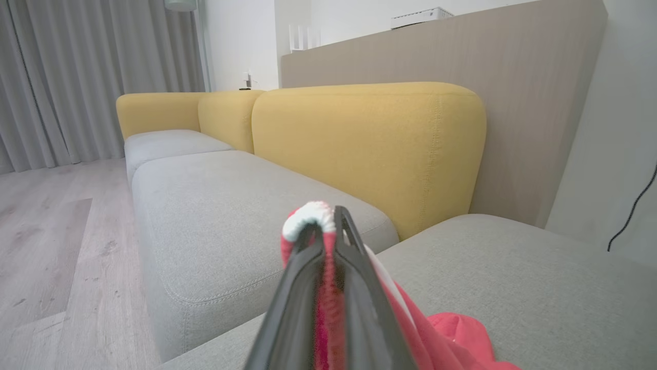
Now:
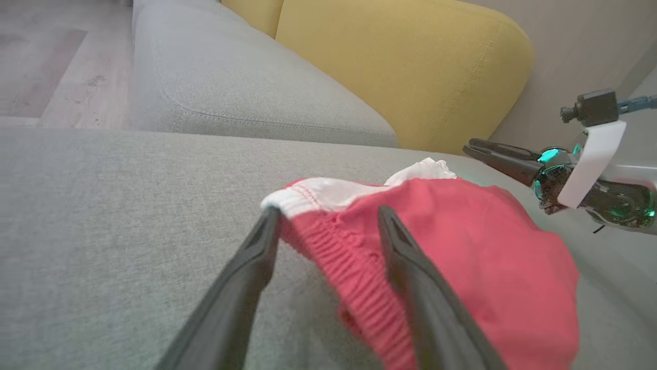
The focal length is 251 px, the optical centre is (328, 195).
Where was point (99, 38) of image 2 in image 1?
[104, 201]
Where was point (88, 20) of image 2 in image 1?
[91, 186]
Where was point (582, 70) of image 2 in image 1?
[531, 97]
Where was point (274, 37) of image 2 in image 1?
[253, 152]
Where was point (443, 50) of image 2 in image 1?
[399, 133]
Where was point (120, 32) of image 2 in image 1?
[121, 187]
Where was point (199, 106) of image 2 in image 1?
[202, 294]
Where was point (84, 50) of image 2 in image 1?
[93, 219]
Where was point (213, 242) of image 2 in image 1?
out of view
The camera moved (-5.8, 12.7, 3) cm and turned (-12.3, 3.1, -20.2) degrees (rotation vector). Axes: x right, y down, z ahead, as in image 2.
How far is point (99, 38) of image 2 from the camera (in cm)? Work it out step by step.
Same point in image 1: (104, 201)
Lens distortion: too large to triangulate
Depth by eye ≈ 140.8 cm
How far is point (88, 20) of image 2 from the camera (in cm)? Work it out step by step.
Same point in image 1: (91, 186)
Lens distortion: too large to triangulate
Depth by eye ≈ 162.3 cm
